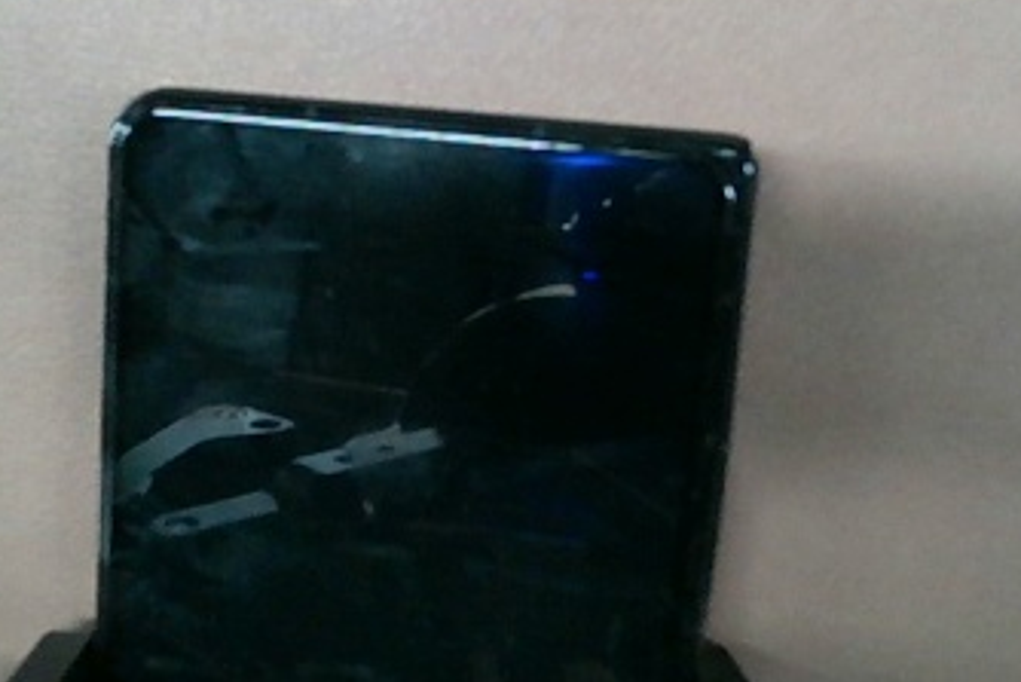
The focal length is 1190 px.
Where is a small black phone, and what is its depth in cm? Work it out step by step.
Pixel: (423, 347)
Endpoints: (104, 534), (709, 555)
Size in the image = √((709 − 104)² + (555 − 534)²) = 605 px
Actual size ≈ 6.9 cm
Depth = focal length × actual size / size in the image = 1190 × 6.9 / 605 = 13.6 cm
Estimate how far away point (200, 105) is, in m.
0.13
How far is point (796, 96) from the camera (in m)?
0.14
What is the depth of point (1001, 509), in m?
0.14
